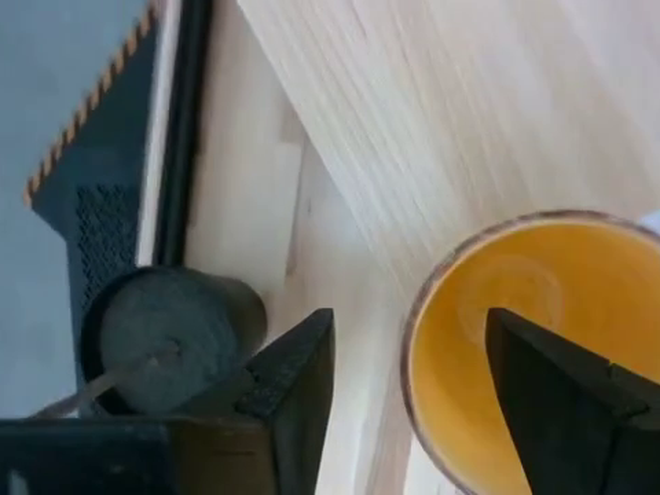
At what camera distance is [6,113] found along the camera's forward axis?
1.583 meters

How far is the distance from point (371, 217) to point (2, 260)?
175.8 cm

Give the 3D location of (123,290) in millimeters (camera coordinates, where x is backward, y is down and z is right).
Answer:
(-342, 32, -152)

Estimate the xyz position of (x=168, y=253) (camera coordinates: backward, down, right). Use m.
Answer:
(-0.421, 0.006, -0.146)

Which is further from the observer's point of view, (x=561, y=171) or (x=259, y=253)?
(x=259, y=253)

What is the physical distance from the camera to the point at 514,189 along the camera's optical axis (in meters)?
0.224

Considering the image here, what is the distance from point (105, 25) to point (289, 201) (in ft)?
4.740

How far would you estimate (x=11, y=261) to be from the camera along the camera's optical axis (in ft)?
5.201

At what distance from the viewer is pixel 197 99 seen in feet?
1.382

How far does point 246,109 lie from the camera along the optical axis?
419mm

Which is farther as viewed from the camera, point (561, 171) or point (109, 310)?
point (109, 310)

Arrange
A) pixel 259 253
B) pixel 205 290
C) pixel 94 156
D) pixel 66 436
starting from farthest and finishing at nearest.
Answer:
pixel 94 156, pixel 259 253, pixel 205 290, pixel 66 436

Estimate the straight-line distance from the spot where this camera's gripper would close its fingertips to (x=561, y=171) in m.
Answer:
0.160

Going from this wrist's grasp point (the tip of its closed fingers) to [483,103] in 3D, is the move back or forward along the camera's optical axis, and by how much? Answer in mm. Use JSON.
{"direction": "forward", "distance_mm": 122}

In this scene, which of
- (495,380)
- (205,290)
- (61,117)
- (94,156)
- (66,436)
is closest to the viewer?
(66,436)

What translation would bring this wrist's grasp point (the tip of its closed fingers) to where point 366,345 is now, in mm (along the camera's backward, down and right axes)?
(-286, 68, 13)

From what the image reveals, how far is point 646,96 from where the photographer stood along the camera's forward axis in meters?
0.210

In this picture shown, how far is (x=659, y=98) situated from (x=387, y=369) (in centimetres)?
28.2

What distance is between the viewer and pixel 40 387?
1.567 metres

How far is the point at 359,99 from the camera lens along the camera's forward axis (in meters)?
0.244

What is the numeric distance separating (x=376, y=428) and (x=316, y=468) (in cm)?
33.0

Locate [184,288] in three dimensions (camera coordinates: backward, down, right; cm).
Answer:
(-32.6, 2.9, -10.2)

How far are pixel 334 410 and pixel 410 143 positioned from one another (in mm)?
262

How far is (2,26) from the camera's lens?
158.4 cm

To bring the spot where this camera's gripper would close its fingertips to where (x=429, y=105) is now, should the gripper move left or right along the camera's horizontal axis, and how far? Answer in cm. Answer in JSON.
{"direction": "right", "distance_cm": 3.4}

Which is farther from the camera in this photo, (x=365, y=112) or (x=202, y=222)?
(x=202, y=222)

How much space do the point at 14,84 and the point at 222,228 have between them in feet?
5.187
